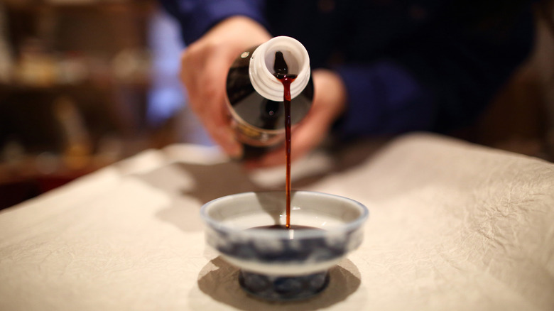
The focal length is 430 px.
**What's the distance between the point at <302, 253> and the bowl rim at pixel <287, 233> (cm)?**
roughly 1.7 centimeters

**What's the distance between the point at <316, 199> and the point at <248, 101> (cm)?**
roughly 7.8 centimeters

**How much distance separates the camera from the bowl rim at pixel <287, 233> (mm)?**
roughly 212 millimeters

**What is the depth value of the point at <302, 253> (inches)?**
roughly 7.8 inches

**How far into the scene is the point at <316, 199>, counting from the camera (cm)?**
roughly 26.7 centimeters

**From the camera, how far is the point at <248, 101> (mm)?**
roughly 282 millimeters

